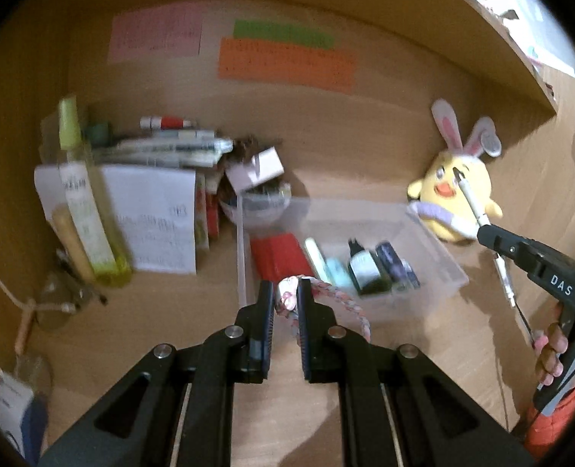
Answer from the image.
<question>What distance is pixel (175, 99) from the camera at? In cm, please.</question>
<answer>27.0</answer>
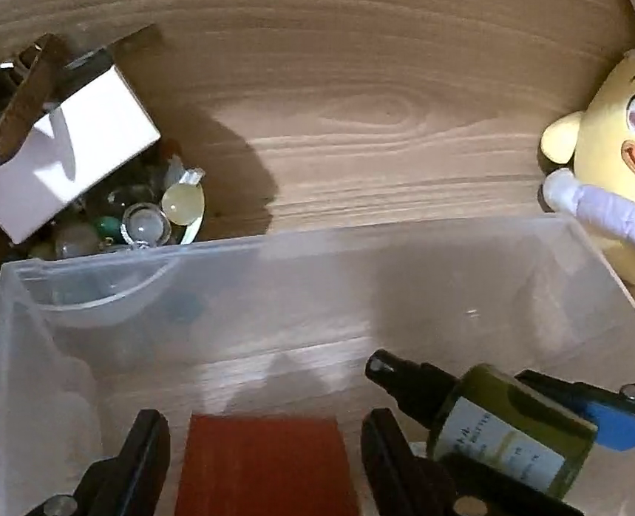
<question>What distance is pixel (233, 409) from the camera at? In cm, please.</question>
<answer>19.0</answer>
